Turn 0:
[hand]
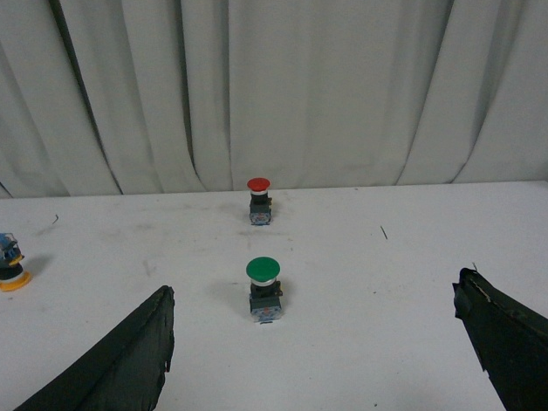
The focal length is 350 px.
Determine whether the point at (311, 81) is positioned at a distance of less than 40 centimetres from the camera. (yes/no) No.
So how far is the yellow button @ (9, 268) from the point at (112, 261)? 12.9 centimetres.
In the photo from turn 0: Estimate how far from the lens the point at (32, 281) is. 49.4 centimetres.
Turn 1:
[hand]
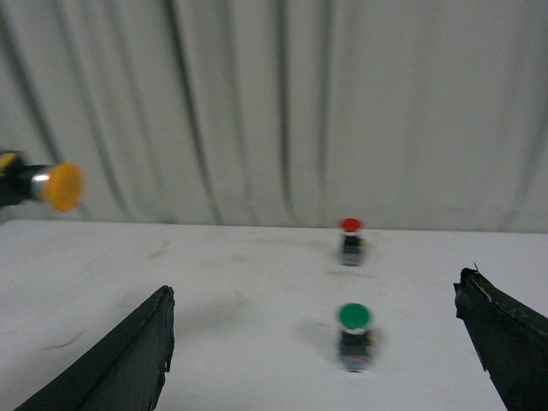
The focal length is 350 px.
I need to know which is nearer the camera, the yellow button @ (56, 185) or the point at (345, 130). The yellow button @ (56, 185).
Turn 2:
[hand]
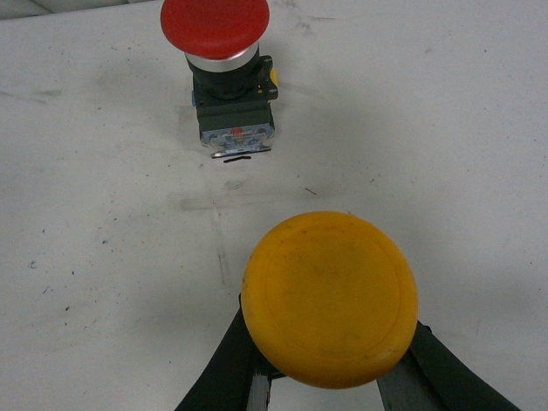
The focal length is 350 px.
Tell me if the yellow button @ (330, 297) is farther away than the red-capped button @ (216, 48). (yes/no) No.
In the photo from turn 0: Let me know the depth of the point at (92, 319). 43.1 centimetres.
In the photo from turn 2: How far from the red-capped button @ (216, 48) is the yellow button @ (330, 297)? 9.6 centimetres.
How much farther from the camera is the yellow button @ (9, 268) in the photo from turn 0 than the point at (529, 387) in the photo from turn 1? 39.5 centimetres.
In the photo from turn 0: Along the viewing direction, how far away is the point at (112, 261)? 53.1 centimetres.
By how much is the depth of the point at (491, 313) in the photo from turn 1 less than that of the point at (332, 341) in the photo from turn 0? 30.9 centimetres.
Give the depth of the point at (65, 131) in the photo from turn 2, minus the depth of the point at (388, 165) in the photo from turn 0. -48.5 centimetres.
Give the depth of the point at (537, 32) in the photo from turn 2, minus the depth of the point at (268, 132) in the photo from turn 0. -41.0 centimetres.
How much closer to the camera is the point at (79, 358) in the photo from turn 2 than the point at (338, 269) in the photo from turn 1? 43.4 centimetres.
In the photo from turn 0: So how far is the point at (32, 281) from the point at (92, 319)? 13.9 centimetres.
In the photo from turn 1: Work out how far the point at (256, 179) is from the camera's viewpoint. 66.6 centimetres.
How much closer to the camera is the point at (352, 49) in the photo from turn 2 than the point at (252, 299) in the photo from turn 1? 32.0 centimetres.
